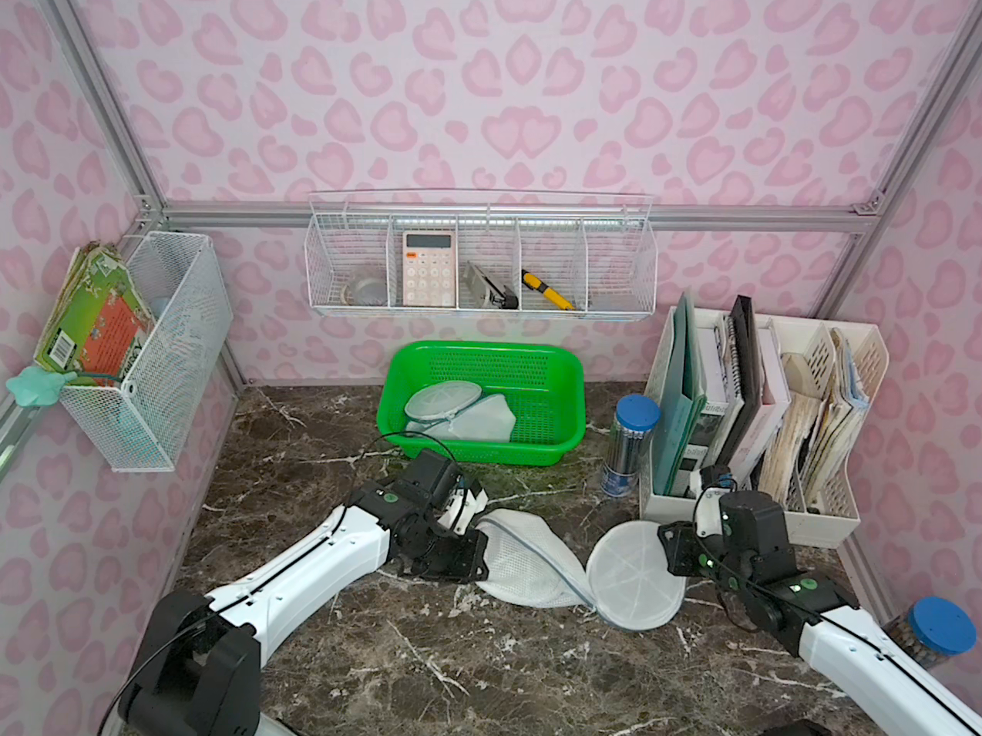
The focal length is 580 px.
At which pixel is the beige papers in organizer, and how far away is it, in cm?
(820, 395), 93.0 cm
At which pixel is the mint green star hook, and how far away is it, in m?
(34, 387), 0.639 m
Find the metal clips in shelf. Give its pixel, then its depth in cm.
(486, 292), 90.9 cm
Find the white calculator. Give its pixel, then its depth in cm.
(429, 280), 96.4 cm
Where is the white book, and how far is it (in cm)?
(771, 364), 89.0 cm
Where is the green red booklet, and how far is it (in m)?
(99, 324), 0.747 m
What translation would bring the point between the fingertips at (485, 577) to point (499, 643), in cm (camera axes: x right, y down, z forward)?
2.0, 11.3, 5.2
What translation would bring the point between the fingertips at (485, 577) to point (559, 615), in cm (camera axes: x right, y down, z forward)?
11.7, 8.0, 7.9
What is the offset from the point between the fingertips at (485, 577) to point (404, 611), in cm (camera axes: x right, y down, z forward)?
-12.9, 7.7, 8.8
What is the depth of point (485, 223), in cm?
96.4
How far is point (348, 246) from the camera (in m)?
0.990
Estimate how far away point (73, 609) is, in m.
0.793
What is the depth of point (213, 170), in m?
0.923
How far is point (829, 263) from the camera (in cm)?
106.0
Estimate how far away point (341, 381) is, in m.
1.258
